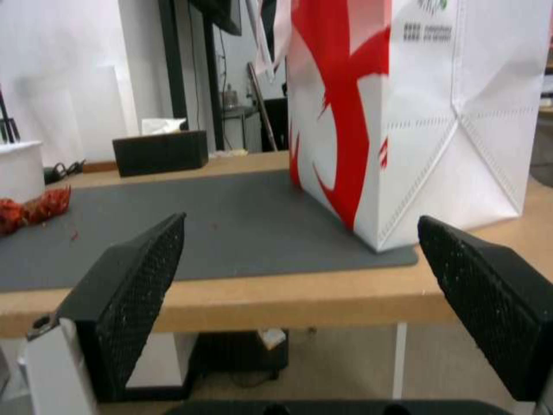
Query: Depth to the surface at x=398, y=141, please.
Result: approx. 32 cm
Query: Pick the farther one: the surface at x=339, y=80 or the surface at x=18, y=211.
Result: the surface at x=18, y=211
Query: The surface at x=179, y=80 or the surface at x=481, y=66: which one is nearer the camera?
Result: the surface at x=481, y=66
Query: Is it the surface at x=397, y=184 or the surface at x=104, y=373 that's closer to the camera?
Result: the surface at x=104, y=373
Query: Determine the distance from the surface at x=179, y=80 to the surface at x=339, y=80.
Result: approx. 83 cm
